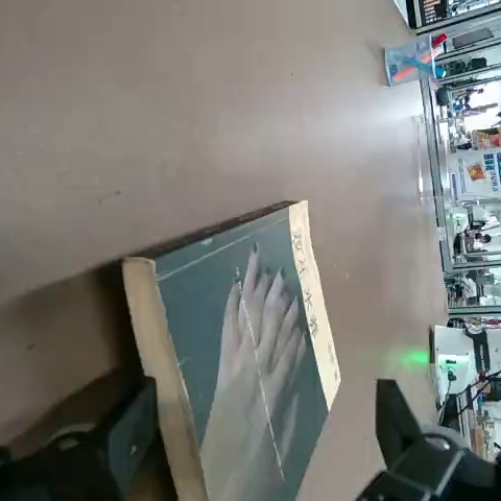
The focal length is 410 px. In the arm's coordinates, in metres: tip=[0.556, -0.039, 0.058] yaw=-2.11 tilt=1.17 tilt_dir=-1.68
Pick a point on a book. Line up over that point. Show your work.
Book: pixel (228, 307)
Where the gripper would land: (216, 386)
Gap right in the image ≈ 0.009 m
Gap up in the image ≈ 0.035 m
Image right, in the arm's axes = (cos(yaw), sin(yaw)) = (cos(-2.11), sin(-2.11)) = (-0.513, -0.858)
Image up, in the arm's axes = (-sin(yaw), cos(yaw)) = (0.858, -0.513)
Move = gap right × image right + gap up × image up = 0.009 × (-0.513, -0.858) + 0.035 × (0.858, -0.513) = (0.025, -0.026) m
New position = tip + move = (0.556, -0.039) + (0.025, -0.026) = (0.581, -0.065) m
Length of the move = √(0.025² + (-0.026)²) = 0.036 m
Lined up before moving (within 0.02 m)? 0.036 ≥ 0.02, so no
